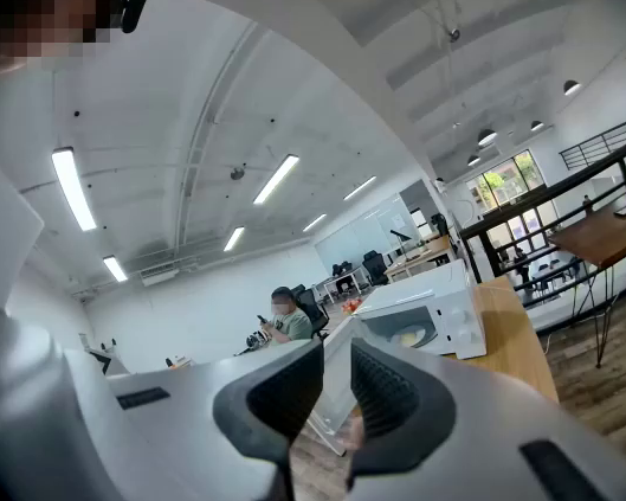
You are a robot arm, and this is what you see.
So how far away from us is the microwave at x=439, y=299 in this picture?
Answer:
~0.43 m
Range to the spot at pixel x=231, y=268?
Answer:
~5.25 m
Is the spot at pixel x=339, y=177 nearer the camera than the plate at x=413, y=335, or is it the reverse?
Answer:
the plate at x=413, y=335
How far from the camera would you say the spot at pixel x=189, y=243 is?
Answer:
~4.67 m
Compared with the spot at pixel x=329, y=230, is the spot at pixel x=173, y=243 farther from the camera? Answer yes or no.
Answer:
no
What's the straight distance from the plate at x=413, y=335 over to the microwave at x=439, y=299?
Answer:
~0.28 m
